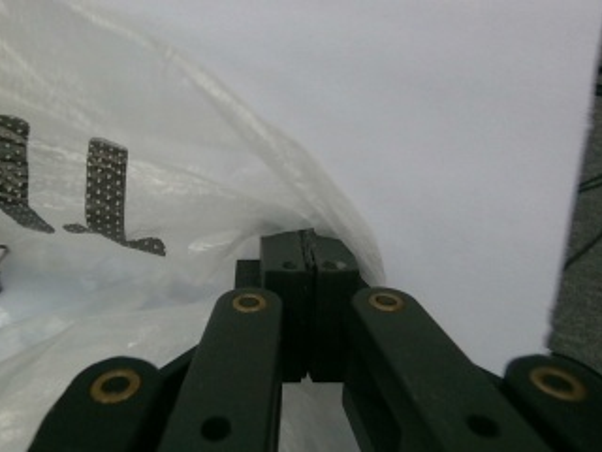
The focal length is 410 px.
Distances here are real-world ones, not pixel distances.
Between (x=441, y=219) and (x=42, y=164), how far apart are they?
0.353ft

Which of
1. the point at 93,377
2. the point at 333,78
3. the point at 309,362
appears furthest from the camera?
the point at 333,78

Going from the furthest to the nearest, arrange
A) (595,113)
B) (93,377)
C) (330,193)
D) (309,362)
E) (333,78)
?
(595,113), (333,78), (330,193), (309,362), (93,377)

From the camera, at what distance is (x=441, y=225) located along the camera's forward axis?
0.383 ft

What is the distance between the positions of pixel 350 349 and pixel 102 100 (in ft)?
0.320

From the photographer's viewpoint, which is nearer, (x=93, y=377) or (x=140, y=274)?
(x=93, y=377)

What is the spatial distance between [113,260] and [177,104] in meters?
0.047

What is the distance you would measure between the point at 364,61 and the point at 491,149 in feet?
0.155

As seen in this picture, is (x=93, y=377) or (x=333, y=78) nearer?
(x=93, y=377)

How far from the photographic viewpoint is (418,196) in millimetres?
119

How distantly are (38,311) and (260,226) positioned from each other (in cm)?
5.7

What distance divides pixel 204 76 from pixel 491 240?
97 mm

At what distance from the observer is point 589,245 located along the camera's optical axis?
0.847m

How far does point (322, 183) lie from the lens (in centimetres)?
10.8

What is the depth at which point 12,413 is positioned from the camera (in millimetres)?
83

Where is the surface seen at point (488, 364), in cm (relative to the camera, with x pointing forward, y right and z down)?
(10.6, 4.7, 3.5)

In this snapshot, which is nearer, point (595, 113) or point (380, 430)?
point (380, 430)

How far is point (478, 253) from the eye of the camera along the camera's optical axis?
11.4cm

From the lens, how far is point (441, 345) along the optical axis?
0.063 metres

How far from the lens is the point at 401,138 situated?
0.124m

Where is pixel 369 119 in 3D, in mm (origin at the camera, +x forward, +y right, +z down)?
(126, 21, -32)

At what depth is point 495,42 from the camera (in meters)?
0.131

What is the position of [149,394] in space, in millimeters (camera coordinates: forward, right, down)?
(53, -20, 23)
